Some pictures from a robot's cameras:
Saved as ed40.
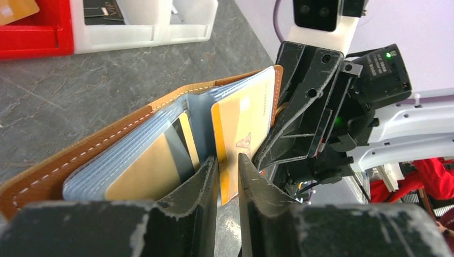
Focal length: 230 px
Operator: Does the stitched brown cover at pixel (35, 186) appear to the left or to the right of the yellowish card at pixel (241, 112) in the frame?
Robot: Left.
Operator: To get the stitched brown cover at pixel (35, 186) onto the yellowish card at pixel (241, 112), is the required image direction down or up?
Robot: Up.
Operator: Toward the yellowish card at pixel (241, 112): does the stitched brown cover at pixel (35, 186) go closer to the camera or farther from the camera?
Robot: Farther.
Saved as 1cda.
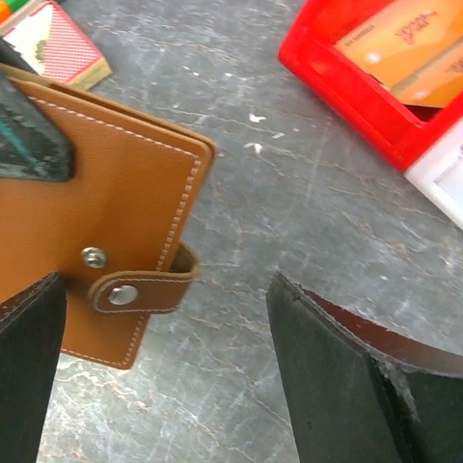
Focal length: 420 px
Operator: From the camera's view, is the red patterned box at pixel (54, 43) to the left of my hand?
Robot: Yes.
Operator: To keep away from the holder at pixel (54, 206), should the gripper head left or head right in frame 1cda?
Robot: Right.
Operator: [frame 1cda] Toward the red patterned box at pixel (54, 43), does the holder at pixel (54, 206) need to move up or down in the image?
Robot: Up.
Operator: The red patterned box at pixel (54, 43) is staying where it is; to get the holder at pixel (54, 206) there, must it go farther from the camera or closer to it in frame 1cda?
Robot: Farther.
